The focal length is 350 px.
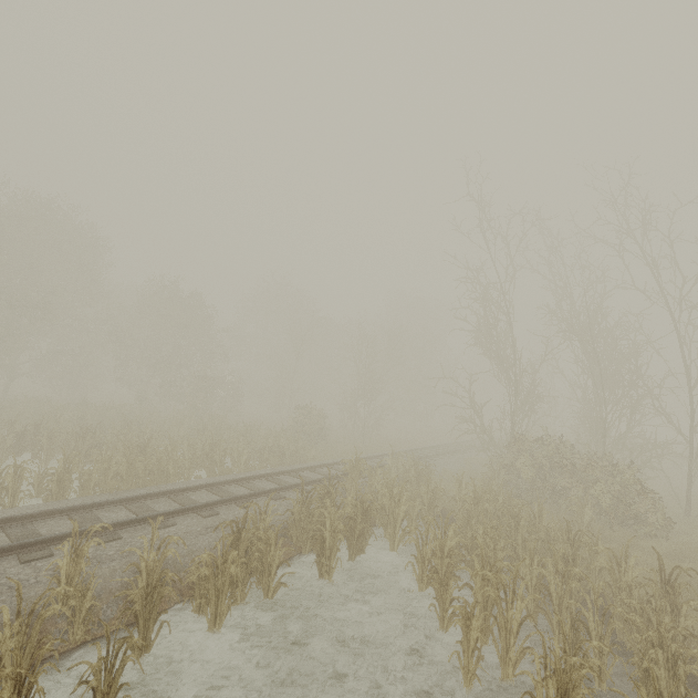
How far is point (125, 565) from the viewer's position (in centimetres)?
711

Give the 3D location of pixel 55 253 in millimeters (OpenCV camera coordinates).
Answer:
(-21250, -6867, 25596)

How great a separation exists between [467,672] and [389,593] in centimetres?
279

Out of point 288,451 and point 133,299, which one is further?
point 133,299

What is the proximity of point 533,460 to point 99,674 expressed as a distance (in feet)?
52.0

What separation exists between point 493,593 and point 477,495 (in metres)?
4.97

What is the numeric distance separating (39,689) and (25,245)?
29675 millimetres

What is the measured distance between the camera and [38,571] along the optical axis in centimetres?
647

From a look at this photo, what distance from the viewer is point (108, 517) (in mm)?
8896

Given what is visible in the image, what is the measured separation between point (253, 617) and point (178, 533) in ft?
9.07

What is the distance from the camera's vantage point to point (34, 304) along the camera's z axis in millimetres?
23142

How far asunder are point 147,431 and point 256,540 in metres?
11.5

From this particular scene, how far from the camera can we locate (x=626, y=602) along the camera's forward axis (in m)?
6.96

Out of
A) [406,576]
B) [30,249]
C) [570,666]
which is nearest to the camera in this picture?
[570,666]

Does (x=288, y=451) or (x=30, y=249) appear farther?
(x=30, y=249)

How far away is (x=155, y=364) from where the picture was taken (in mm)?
27698

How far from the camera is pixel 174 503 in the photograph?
10195 millimetres

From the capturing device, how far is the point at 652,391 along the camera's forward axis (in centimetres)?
1557

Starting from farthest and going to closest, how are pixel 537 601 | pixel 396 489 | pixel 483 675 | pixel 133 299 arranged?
pixel 133 299 → pixel 396 489 → pixel 537 601 → pixel 483 675

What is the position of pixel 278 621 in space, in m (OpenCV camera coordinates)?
(-1.41, 5.42, 7.06)

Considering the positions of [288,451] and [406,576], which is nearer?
[406,576]

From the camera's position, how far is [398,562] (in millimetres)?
9789

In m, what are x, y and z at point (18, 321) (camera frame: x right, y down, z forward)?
(-23.70, -1.95, 25.31)
